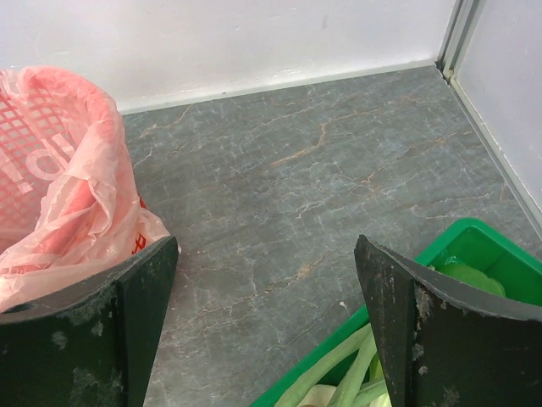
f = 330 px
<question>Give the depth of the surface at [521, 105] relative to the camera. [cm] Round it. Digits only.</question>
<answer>44</answer>
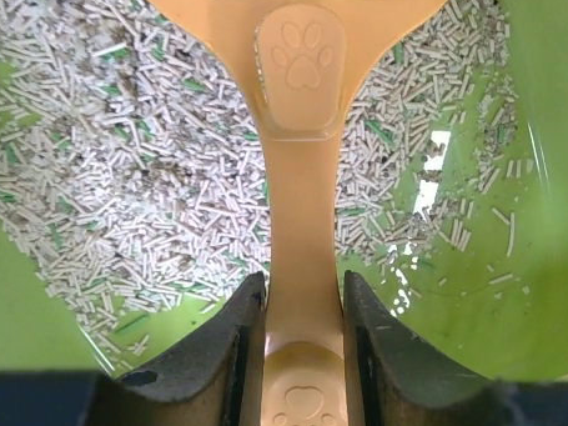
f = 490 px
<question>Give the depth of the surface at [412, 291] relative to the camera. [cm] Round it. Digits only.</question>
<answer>23</answer>
